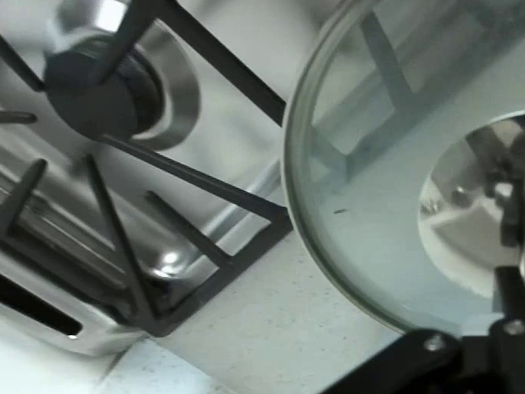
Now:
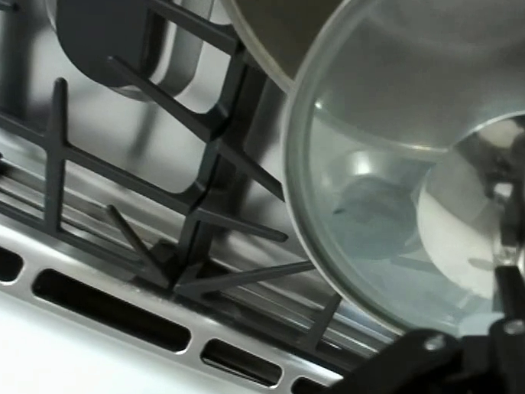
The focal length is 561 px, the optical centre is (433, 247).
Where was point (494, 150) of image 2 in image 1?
moved
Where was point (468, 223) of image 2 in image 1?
moved
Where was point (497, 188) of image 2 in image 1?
moved
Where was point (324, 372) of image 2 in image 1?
[13, 264]
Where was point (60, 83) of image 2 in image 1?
out of view
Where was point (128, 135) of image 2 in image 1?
out of view
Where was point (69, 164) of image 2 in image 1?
out of view
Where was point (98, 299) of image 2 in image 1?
out of view
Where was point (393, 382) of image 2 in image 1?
on the gripper
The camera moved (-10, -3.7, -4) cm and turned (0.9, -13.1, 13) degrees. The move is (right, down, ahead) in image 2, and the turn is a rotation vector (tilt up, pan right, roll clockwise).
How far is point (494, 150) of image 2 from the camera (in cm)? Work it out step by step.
Same point in image 1: it moved, so can't triangulate
Depth by eye ~ 16.9 cm
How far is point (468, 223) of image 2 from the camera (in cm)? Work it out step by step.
Same point in image 1: it moved, so can't triangulate
Depth by eye ~ 18.1 cm
